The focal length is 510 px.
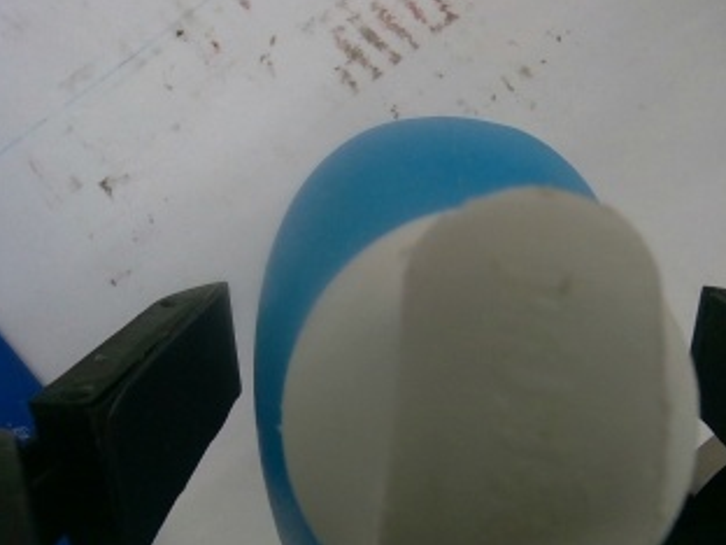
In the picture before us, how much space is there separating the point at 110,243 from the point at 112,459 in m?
0.191

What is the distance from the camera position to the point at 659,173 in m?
0.222

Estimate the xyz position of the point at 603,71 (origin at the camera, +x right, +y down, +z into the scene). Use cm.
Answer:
(11.2, -9.4, 22.5)

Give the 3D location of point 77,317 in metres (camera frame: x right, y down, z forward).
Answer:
(-0.124, 0.020, 0.234)

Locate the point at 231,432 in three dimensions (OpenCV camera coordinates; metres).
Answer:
(-0.057, 0.070, 0.229)

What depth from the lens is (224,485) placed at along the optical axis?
22.8 centimetres

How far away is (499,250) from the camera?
0.029 m

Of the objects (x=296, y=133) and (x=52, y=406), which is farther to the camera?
(x=296, y=133)

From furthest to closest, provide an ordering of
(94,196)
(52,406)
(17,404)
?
1. (94,196)
2. (17,404)
3. (52,406)

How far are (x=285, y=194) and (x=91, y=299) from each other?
3.79 inches

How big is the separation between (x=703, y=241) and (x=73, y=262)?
0.939ft

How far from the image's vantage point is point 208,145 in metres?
0.233

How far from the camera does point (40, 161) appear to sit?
0.237 metres

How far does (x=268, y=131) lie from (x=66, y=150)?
90mm

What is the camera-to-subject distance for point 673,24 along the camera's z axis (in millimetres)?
223

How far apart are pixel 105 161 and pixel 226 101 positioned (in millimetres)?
60

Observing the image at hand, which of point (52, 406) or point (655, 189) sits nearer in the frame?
point (52, 406)

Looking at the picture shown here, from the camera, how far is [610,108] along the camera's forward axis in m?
0.224

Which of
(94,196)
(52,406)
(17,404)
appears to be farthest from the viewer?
(94,196)

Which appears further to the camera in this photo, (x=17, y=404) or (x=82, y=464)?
(x=17, y=404)

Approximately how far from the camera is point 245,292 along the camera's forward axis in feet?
0.754

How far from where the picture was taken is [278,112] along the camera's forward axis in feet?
0.759
